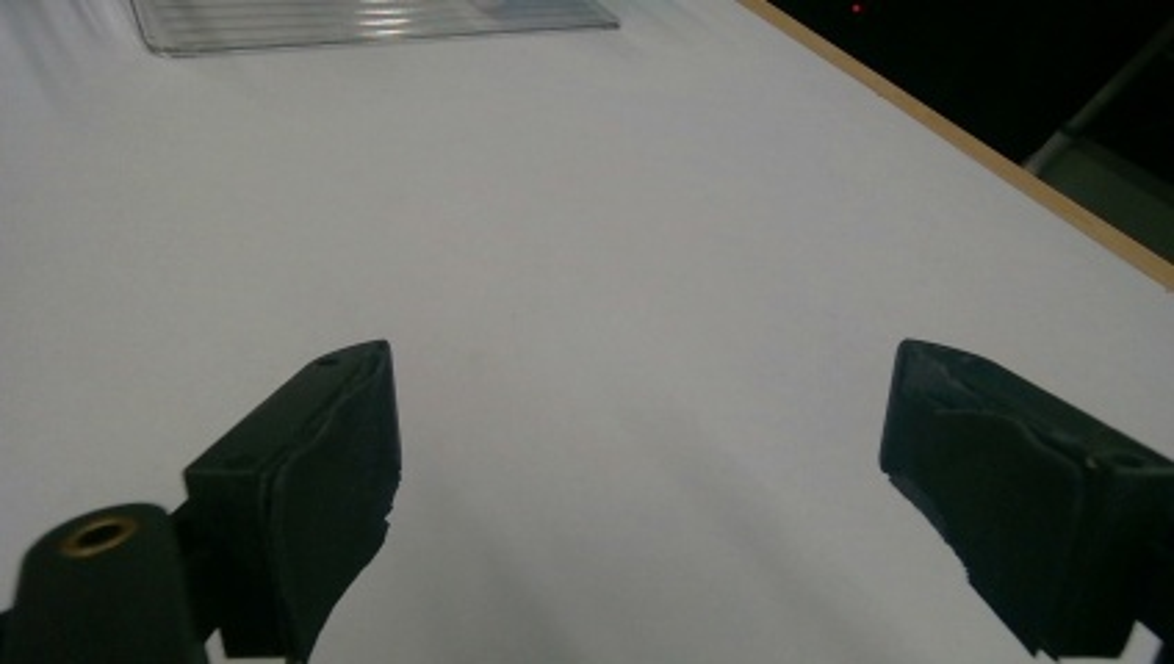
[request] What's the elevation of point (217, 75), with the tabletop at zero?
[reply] 0.0cm
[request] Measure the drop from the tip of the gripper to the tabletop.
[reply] 6.3cm
